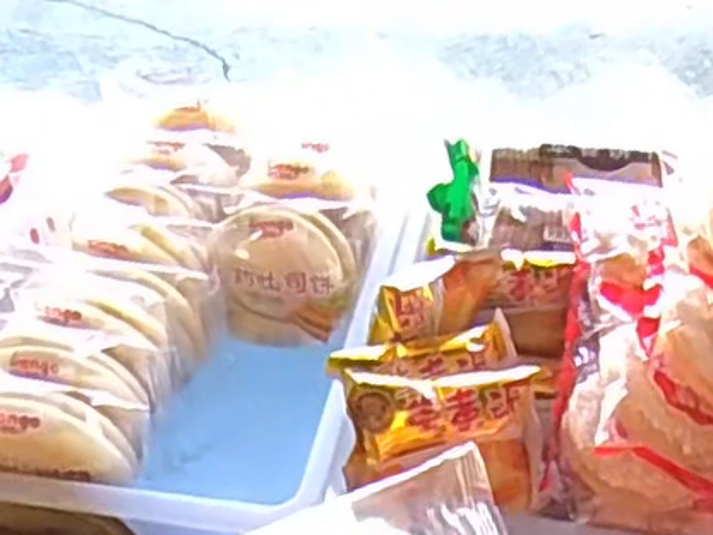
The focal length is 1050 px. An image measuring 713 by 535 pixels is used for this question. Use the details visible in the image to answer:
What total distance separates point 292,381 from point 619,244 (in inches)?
9.49

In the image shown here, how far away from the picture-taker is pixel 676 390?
0.47 m

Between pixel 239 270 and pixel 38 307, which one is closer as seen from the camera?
pixel 38 307

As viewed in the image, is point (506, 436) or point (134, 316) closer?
point (506, 436)

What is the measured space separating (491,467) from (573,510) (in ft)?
0.17

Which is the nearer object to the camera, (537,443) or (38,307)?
(537,443)

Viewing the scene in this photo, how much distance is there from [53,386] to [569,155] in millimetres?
333

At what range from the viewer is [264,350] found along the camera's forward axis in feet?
2.22

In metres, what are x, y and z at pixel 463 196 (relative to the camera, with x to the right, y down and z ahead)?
(0.065, -0.043, 0.630)

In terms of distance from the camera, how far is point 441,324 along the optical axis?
1.802 ft

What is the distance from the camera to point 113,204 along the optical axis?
2.094 feet

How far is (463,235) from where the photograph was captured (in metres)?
0.63

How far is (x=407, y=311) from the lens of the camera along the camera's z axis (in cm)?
53.6

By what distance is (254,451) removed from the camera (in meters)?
0.66

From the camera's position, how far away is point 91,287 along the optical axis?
1.896ft

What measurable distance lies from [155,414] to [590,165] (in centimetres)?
29.9

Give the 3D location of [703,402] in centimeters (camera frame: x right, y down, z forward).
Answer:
(15.9, 6.2, 47.2)

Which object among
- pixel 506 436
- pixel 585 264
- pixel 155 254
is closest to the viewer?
pixel 506 436

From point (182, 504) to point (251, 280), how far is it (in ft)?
0.55

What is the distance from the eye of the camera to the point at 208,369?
2.108ft

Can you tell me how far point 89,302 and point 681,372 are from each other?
31.0 centimetres

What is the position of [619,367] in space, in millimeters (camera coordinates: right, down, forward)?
(121, 46, 476)

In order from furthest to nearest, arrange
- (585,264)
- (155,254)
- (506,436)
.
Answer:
(155,254) → (585,264) → (506,436)
